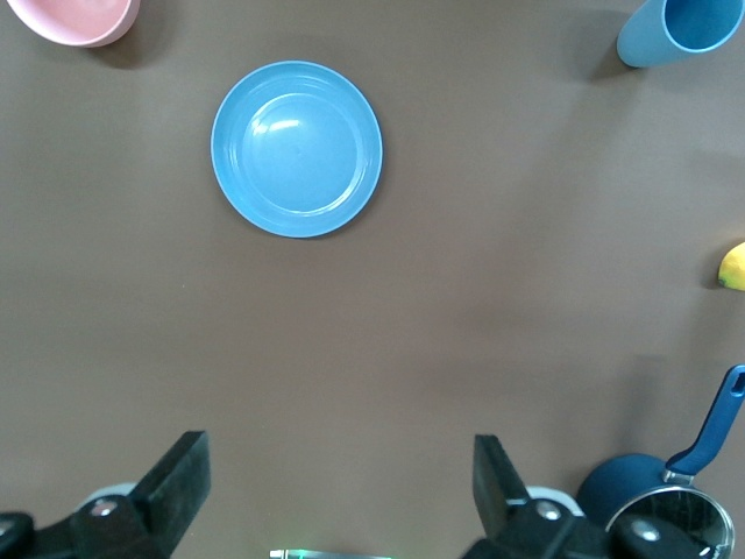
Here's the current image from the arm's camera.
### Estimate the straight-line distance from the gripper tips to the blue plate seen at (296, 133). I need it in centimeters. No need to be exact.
45 cm

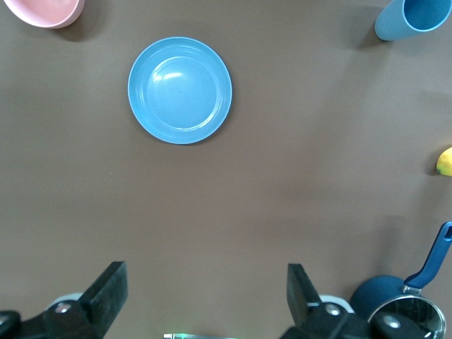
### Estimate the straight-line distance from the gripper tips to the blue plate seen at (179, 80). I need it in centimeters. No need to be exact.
45 cm

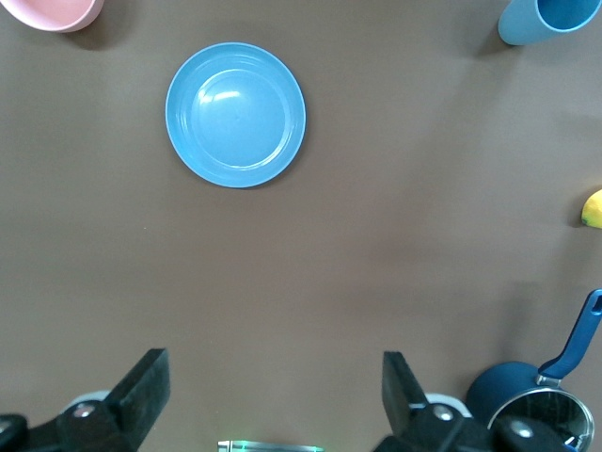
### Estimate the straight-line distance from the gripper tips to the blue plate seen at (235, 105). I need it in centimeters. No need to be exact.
45 cm

